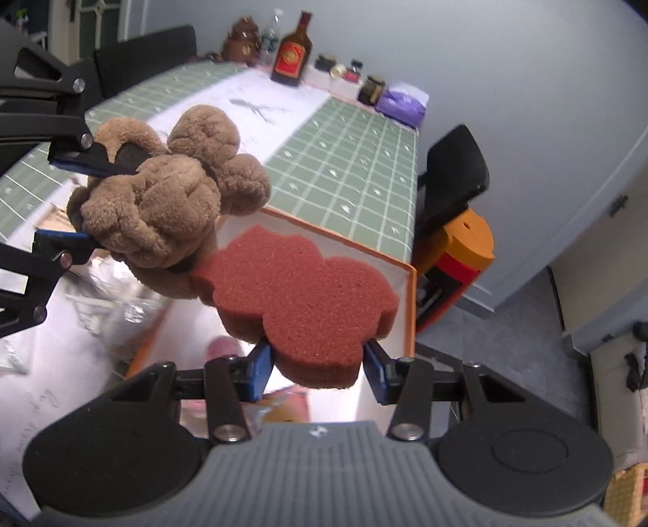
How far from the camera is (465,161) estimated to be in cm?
62.5

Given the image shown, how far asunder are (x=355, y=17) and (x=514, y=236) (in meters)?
1.087

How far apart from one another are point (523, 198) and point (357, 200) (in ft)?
2.935

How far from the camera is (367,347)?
12.0 cm

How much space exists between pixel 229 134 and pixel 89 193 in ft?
0.305

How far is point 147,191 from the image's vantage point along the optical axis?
14.0 cm

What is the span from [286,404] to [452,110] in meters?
1.021

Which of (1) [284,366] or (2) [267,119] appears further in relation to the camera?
(2) [267,119]

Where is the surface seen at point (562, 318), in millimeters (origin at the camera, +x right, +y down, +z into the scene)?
(1986, 371, 1861)

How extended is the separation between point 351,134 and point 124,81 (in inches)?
25.38

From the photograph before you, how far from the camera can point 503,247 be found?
3.949 feet

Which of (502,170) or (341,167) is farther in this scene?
(502,170)

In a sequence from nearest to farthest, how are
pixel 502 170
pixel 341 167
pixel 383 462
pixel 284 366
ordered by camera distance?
pixel 383 462 < pixel 284 366 < pixel 341 167 < pixel 502 170

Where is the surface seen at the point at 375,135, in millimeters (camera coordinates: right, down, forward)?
(154, -375, 757)

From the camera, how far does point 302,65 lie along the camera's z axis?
0.757m

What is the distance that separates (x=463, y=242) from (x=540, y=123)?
21.83 inches

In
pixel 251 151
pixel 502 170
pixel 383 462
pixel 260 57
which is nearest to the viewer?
pixel 383 462

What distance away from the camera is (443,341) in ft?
4.525

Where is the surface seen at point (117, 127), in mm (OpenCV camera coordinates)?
(-123, -89, 139)

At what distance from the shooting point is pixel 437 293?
42.78 inches

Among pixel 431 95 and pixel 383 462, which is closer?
pixel 383 462

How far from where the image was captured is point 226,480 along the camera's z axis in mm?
42

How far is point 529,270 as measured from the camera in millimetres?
1238
